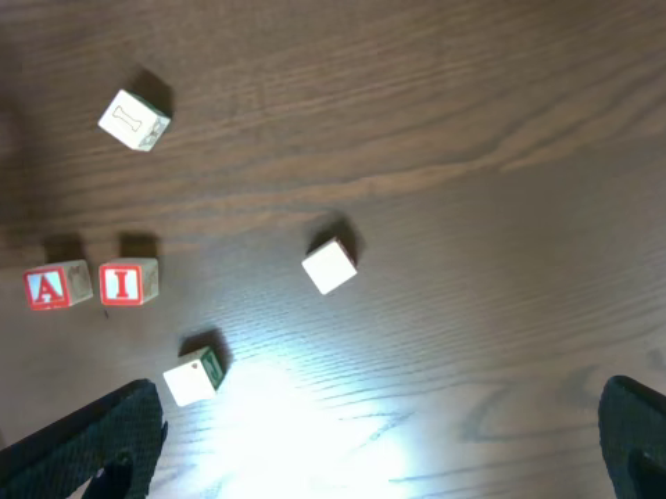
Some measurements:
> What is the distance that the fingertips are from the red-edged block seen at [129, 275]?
Around 291 millimeters, I'd say.
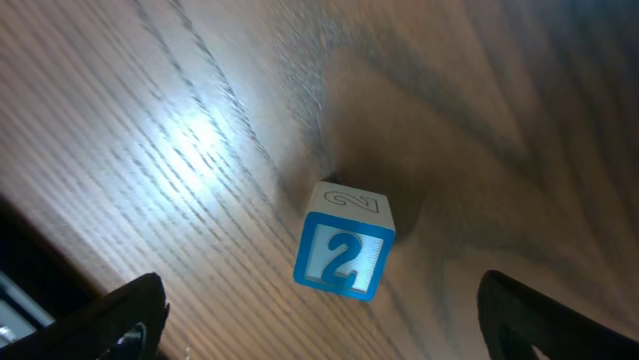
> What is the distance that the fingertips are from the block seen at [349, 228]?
Around 24 millimeters, I'd say.
